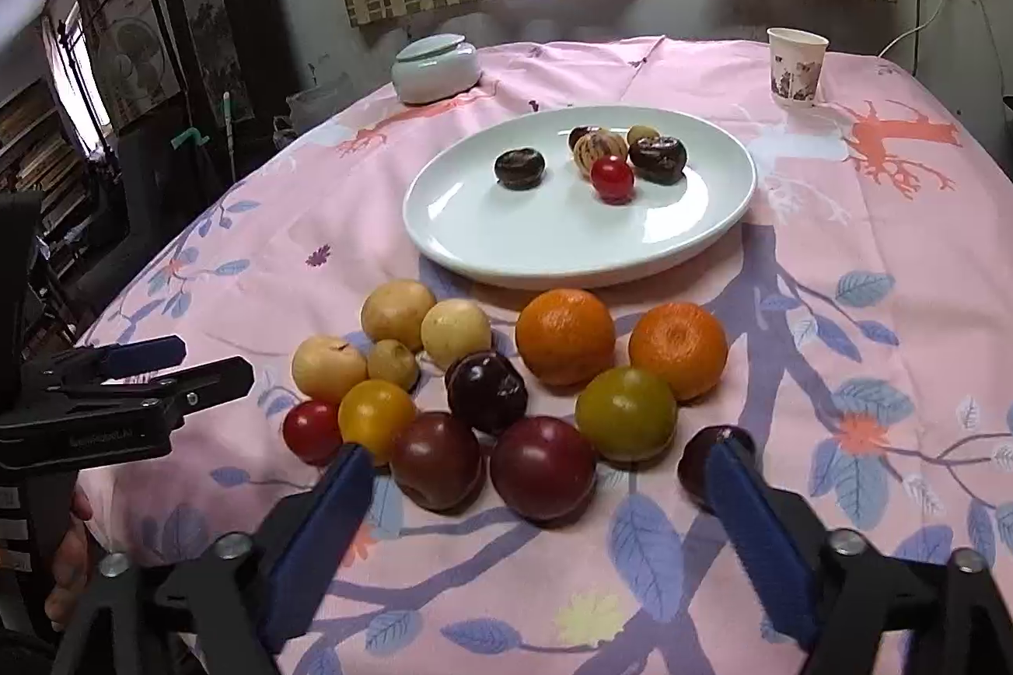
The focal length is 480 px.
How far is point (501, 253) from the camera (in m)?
0.313
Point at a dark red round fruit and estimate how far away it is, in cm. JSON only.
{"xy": [542, 467], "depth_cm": 16.7}
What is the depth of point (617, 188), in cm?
32.4
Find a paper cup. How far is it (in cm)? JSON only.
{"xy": [797, 53], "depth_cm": 40.3}
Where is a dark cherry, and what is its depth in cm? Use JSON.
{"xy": [520, 169], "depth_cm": 36.4}
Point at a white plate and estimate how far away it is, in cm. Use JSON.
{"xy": [546, 236], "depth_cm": 32.1}
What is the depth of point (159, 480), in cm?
20.0
